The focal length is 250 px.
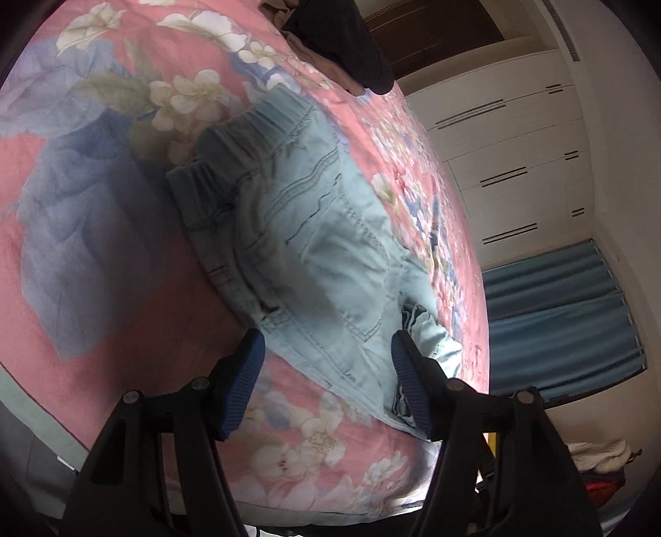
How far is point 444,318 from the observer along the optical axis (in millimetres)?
445

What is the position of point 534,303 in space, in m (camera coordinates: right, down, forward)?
(2.148, 0.364, 2.025)

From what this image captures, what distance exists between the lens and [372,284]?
0.205 m

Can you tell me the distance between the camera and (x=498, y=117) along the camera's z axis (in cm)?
169.9

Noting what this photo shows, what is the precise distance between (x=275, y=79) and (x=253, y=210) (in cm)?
19.2

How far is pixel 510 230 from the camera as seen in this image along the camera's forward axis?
96.27 inches

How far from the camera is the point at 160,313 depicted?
0.084m

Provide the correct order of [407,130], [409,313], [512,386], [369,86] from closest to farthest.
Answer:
[409,313], [369,86], [407,130], [512,386]

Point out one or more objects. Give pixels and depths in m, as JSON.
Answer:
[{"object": "waistband", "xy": [256, 136], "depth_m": 0.110}, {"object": "back pocket", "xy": [347, 273], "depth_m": 0.188}]

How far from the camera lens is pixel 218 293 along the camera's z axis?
11.0 cm

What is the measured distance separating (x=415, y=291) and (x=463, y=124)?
2.421 metres

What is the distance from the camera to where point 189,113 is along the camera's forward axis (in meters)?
0.115

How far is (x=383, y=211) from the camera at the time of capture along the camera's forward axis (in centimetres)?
24.2

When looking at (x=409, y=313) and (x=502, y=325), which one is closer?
(x=409, y=313)

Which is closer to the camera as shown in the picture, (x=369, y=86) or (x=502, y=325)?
(x=369, y=86)

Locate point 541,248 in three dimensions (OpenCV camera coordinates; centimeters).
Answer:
(265.7, -26.0, 238.7)

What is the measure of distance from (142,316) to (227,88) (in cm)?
16.4
